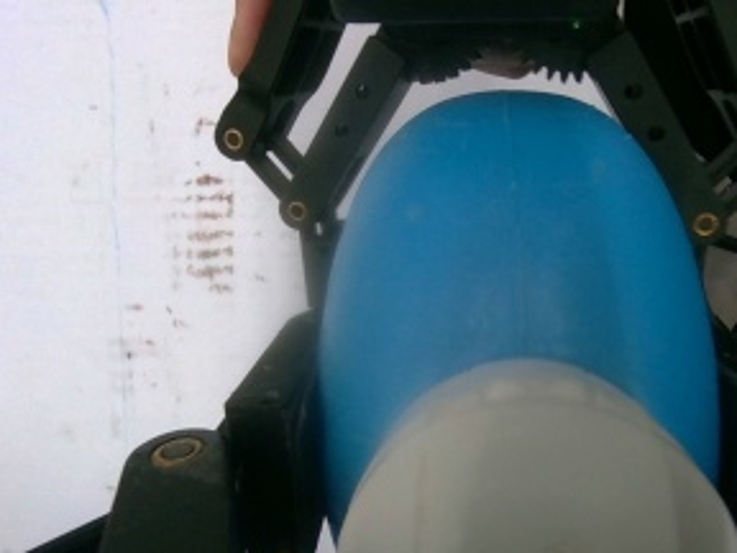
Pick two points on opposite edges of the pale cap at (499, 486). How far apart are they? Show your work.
Actual span ≈ 3.5 cm
Endpoints: (356, 486), (712, 486)
Span in the image = 712 - 356 = 356 px
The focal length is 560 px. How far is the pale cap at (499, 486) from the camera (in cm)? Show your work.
Distance from the camera = focal length × actual span / span in the image = 560 × 3.5 / 356 = 5.5 cm
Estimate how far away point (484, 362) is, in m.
0.07
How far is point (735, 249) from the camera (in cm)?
85.0
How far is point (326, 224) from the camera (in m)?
0.15
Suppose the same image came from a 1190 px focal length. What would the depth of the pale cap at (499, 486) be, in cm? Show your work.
Distance from the camera = focal length × actual span / span in the image = 1190 × 3.5 / 356 = 11.7 cm
